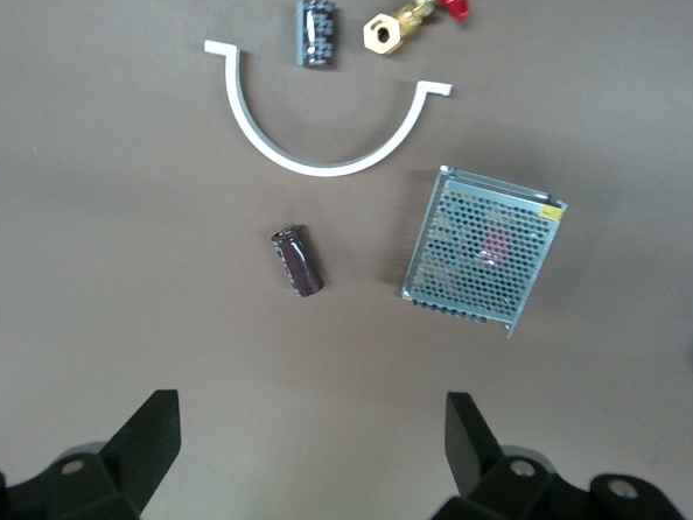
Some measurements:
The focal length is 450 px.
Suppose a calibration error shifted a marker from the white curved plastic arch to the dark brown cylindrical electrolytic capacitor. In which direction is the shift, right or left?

Left.

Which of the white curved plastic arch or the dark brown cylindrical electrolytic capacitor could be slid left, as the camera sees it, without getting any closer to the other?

The dark brown cylindrical electrolytic capacitor.

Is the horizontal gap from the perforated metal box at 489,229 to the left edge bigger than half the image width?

Yes.

